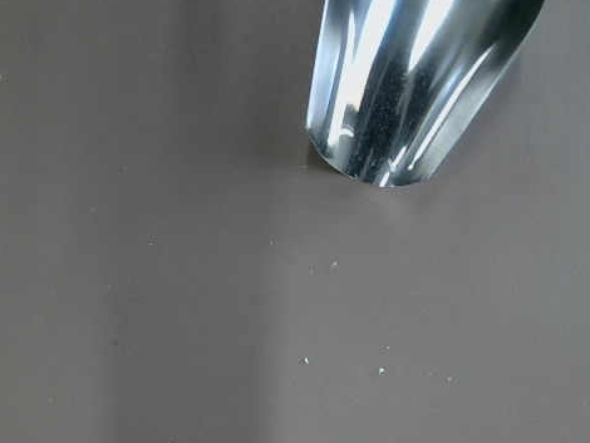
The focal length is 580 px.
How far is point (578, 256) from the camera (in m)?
0.302
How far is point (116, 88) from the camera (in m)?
0.313
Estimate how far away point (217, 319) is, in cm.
31.8
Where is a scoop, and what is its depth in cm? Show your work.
Pixel: (419, 39)
Endpoints: (318, 51), (498, 80)
Apparent size = √((498 - 318)² + (80 - 51)²) = 182 px
Real size ≈ 8.6 cm
Depth = focal length × real size / apparent size = 580 × 8.6 / 182 = 27.4 cm
